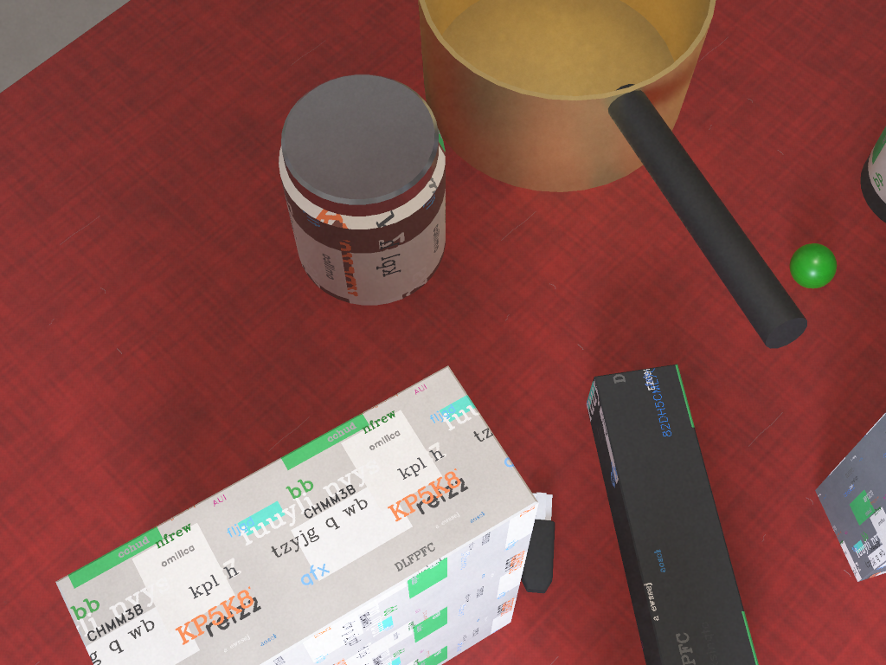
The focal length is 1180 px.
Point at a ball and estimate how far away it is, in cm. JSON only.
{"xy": [812, 266], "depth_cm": 66.8}
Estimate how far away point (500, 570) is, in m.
0.482
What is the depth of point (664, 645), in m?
0.560
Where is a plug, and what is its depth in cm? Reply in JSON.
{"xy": [540, 548], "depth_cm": 61.0}
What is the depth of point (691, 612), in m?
0.567
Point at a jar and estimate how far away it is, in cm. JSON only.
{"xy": [365, 188], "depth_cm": 58.8}
